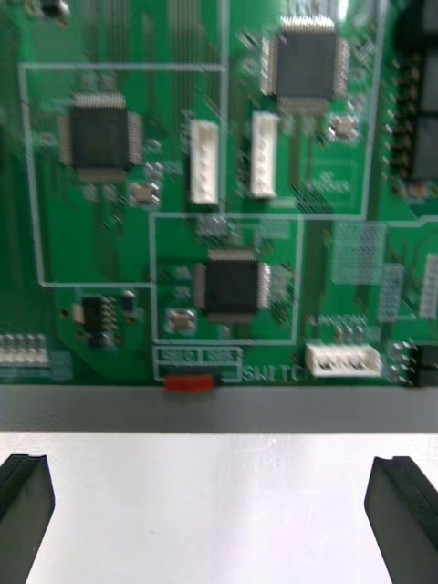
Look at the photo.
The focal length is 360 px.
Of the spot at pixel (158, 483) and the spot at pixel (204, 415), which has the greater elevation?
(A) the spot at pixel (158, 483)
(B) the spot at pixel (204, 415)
(B) the spot at pixel (204, 415)
